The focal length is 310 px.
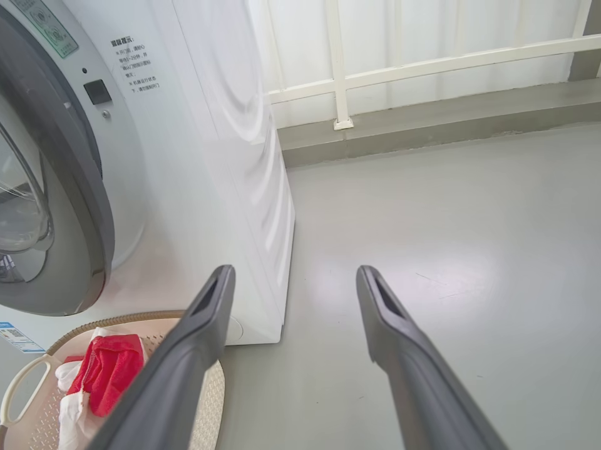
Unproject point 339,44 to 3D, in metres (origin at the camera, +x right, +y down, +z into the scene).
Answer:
(0.121, -0.580, 0.985)

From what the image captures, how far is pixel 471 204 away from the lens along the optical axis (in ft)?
2.527

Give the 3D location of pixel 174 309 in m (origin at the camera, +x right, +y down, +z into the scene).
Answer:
(-0.200, 0.135, 0.483)

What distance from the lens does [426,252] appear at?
671mm

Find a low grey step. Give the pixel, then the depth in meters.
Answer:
[448,118], 1.048 meters

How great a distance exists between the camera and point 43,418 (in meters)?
0.415

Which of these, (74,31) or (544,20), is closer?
(74,31)

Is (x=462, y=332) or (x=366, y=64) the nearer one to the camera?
(x=462, y=332)

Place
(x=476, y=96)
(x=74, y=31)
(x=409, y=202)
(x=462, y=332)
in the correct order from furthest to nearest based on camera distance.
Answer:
(x=476, y=96), (x=409, y=202), (x=462, y=332), (x=74, y=31)

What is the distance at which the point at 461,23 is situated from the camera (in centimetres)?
99.7

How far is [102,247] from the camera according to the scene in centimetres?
33.7

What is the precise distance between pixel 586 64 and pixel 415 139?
66.7 centimetres

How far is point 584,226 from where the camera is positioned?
25.16 inches

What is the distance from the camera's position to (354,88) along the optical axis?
117.6 centimetres

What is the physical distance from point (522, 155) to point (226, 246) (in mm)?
907

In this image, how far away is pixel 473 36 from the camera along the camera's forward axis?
1027 mm

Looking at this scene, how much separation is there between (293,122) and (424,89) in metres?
0.503

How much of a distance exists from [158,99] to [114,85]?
0.174ft
